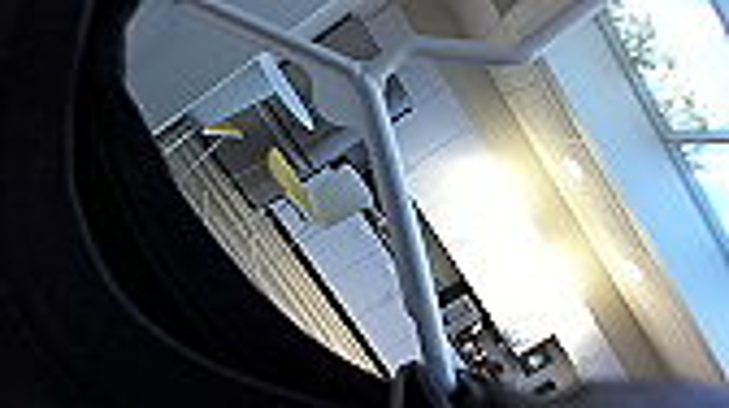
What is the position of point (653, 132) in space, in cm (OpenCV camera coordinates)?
(205.2, -57.9, 270.4)

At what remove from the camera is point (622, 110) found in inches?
105.50

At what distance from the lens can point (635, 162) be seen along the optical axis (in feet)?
8.899

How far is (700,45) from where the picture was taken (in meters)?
2.189

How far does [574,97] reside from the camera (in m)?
2.657

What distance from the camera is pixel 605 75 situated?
104.42 inches

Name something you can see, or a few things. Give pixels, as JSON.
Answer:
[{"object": "hanger", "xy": [397, 219]}]

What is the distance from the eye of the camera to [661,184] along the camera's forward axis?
273.1cm

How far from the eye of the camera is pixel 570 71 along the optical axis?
2.643 metres

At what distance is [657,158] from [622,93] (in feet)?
1.717

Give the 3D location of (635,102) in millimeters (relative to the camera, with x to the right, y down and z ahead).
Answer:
(1913, -784, 2680)

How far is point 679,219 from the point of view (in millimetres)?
2752
